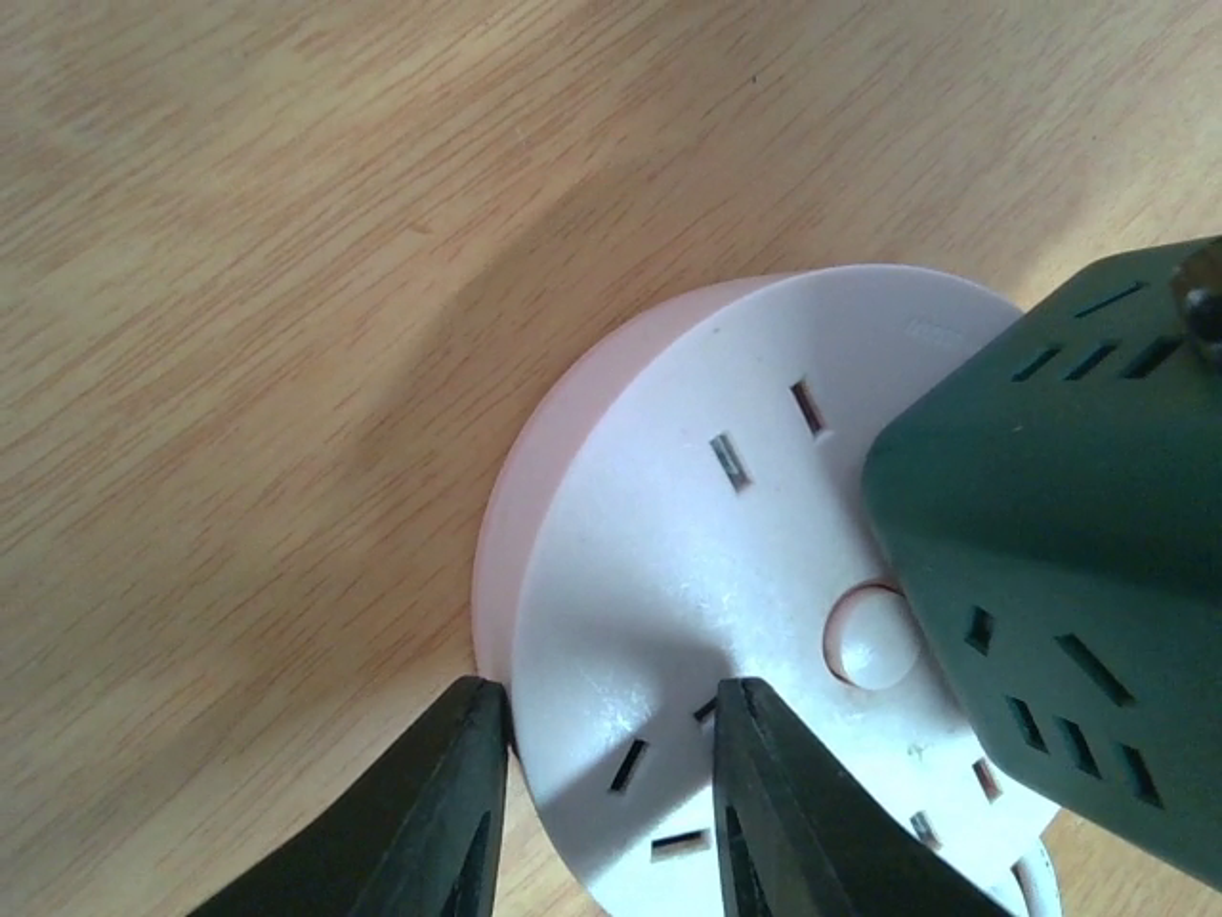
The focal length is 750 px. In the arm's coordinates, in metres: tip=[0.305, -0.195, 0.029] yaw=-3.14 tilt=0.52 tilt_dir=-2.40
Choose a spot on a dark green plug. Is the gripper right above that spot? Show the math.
Dark green plug: pixel (1070, 575)
Going straight down, the gripper lands at: (610, 717)
Offset right in the picture ≈ 0.028 m
Offset up in the picture ≈ 0.026 m
Picture right, in the arm's axes = (cos(yaw), sin(yaw)) = (cos(-3.14), sin(-3.14)) = (-1.000, -0.002)
Picture up, in the arm's axes = (-sin(yaw), cos(yaw)) = (0.002, -1.000)
Move = offset right × picture right + offset up × picture up = 0.028 × (-1.000, -0.002) + 0.026 × (0.002, -1.000) = (-0.028, -0.026) m
New position = tip + move = (0.305, -0.195) + (-0.028, -0.026) = (0.277, -0.221) m
Distance to move = √((-0.028)² + (-0.026)²) = 0.038 m
Lined up (within 0.02 m)? 0.038 ≥ 0.02, so no
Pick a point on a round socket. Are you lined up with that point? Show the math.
Round socket: pixel (707, 554)
Going straight down, the gripper lands at: (610, 717)
Offset right in the picture ≈ 0.011 m
Offset up in the picture ≈ 0.021 m
Picture right, in the arm's axes = (cos(yaw), sin(yaw)) = (cos(-3.14), sin(-3.14)) = (-1.000, -0.002)
Picture up, in the arm's axes = (-sin(yaw), cos(yaw)) = (0.002, -1.000)
Move = offset right × picture right + offset up × picture up = 0.011 × (-1.000, -0.002) + 0.021 × (0.002, -1.000) = (-0.011, -0.021) m
New position = tip + move = (0.305, -0.195) + (-0.011, -0.021) = (0.294, -0.216) m
Distance to move = √((-0.011)² + (-0.021)²) = 0.024 m
Lined up (within 0.02 m)? 0.024 ≥ 0.02, so no
